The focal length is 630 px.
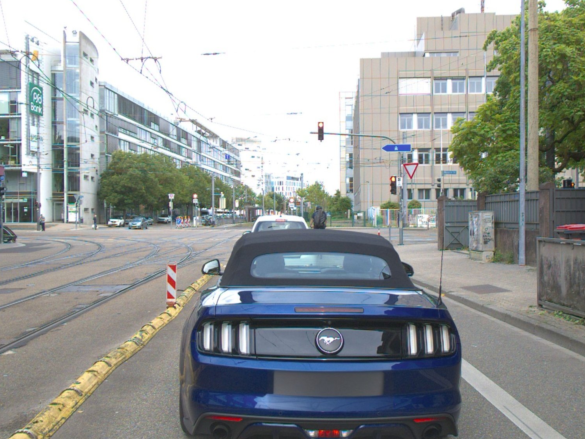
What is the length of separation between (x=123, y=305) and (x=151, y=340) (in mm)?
3195

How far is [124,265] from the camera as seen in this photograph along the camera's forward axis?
19.3 metres

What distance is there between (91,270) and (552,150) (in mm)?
22136

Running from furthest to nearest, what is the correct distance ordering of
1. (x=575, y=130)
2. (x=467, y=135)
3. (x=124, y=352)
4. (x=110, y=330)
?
(x=575, y=130), (x=467, y=135), (x=110, y=330), (x=124, y=352)

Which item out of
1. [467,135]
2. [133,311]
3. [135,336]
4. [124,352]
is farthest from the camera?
[467,135]

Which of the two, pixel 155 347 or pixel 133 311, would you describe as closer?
pixel 155 347

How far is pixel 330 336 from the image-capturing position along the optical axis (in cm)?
356

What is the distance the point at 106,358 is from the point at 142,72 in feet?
40.8

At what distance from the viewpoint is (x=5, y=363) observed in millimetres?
6581

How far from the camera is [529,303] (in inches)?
401

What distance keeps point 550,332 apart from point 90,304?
23.8 feet

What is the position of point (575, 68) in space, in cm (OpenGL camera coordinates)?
(1096, 556, -2421)

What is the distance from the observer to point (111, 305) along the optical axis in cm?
1074

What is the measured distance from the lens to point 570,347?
24.6ft

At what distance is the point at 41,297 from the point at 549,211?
1131cm

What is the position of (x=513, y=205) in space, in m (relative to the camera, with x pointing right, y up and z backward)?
(6.04, 0.36, -17.13)

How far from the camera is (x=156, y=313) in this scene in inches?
387

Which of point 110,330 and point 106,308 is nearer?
point 110,330

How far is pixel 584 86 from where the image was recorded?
24.0 m

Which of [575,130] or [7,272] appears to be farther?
[575,130]

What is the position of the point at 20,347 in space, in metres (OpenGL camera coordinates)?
(-3.14, -1.41, -7.34)

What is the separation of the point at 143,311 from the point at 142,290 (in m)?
2.93

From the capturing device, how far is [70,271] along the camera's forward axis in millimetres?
17403
